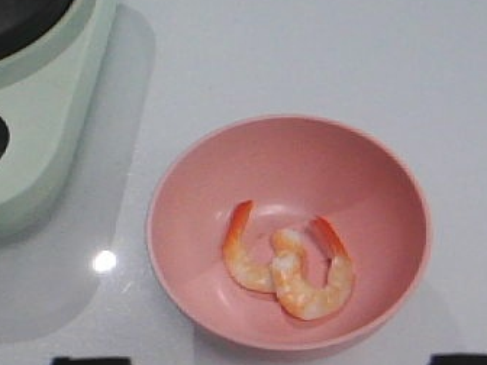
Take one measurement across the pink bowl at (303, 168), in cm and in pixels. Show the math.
Physical size ≈ 13.3 cm
Edges: (147, 233), (431, 233)
Size in pixels = 431 - 147 = 284 px
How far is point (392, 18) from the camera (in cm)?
50.9
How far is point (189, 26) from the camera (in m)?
0.506
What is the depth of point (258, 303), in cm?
37.1
